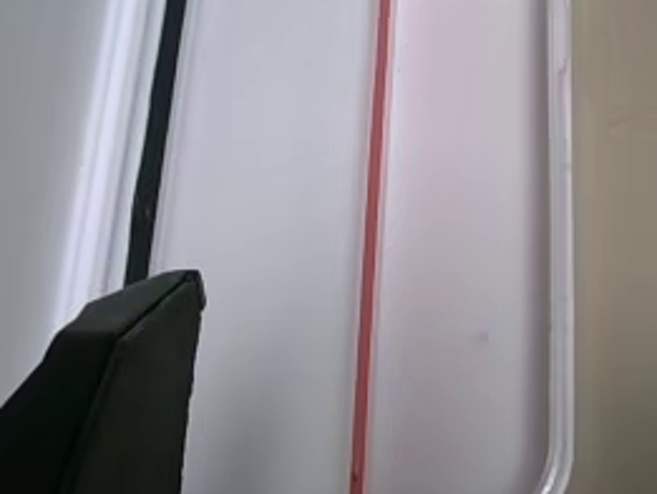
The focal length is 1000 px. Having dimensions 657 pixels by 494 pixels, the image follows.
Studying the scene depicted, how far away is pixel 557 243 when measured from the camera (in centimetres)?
18.4

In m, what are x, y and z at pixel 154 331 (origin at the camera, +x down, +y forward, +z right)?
(0.009, 0.110, -0.019)

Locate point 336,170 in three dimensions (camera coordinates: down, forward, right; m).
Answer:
(-0.015, 0.198, 0.002)

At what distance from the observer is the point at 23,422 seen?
0.092m

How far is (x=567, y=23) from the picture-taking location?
0.664 ft

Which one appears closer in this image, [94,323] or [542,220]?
[94,323]

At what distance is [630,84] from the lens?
197 millimetres

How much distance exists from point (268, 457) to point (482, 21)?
99 mm

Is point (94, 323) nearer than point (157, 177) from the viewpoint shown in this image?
Yes

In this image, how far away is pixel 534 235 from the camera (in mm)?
185

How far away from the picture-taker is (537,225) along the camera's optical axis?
0.186 m

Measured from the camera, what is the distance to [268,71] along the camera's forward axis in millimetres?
210

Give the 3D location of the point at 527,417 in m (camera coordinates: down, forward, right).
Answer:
(0.030, 0.173, 0.035)

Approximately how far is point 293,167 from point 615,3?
0.250 feet

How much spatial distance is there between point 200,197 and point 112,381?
10.6 cm

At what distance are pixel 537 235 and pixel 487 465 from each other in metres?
0.044

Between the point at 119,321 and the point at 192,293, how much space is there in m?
0.018

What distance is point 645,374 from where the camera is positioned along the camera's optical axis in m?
0.174

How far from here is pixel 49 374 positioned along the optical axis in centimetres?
9.9

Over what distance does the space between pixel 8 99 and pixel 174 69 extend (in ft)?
0.139
